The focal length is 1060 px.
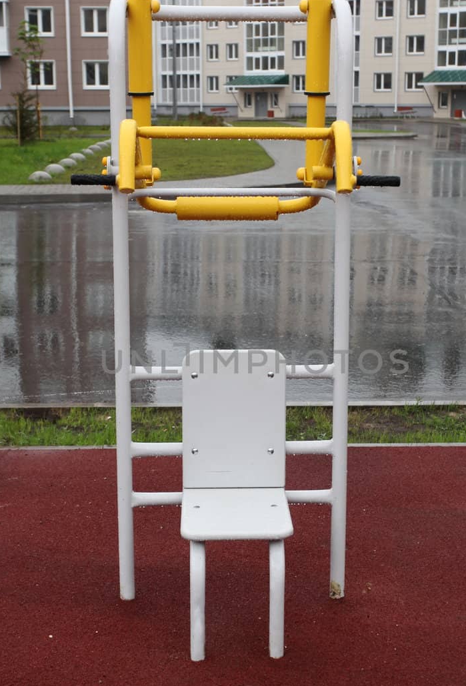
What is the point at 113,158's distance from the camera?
13.5 feet

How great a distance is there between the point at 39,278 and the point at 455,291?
476 cm

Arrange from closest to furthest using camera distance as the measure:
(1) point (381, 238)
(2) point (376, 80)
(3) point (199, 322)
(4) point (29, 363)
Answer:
(4) point (29, 363)
(3) point (199, 322)
(1) point (381, 238)
(2) point (376, 80)

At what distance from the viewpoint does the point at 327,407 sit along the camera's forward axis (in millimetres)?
6922

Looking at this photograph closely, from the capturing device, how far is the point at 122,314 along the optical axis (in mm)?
4179

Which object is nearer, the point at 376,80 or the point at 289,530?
the point at 289,530

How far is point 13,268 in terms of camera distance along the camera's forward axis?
43.2 ft

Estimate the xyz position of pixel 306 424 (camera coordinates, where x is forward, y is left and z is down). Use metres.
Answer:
(6.62, -0.46, 0.51)

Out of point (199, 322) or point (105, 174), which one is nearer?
point (105, 174)

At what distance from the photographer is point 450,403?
696 centimetres

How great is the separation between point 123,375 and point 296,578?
1.21 meters

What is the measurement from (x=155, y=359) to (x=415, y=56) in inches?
2830

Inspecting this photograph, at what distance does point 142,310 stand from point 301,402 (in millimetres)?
3881

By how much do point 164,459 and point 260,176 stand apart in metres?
17.5

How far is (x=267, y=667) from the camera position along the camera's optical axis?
383cm

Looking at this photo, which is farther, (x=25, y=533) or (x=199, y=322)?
(x=199, y=322)

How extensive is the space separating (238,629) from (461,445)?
2463mm

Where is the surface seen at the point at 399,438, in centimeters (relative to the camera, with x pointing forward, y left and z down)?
(636, -100, 58)

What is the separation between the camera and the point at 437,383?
7782 mm

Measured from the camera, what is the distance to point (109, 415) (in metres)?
6.87

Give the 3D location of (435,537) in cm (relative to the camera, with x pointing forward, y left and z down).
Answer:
(497, -96, 92)

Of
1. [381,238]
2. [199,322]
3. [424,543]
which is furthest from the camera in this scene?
[381,238]

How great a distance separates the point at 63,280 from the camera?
12230 mm
